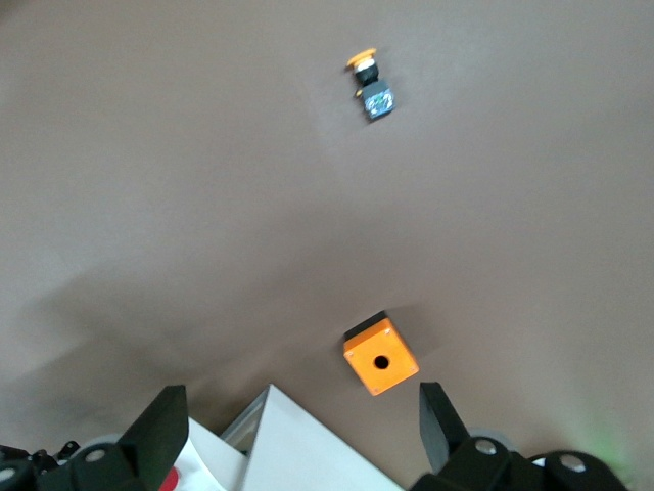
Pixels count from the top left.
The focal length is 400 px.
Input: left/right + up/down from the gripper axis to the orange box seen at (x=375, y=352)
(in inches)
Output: Move the gripper 3.0 inches right and 4.8 inches down.
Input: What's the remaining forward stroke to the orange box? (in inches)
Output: The orange box is 13.7 inches ahead.
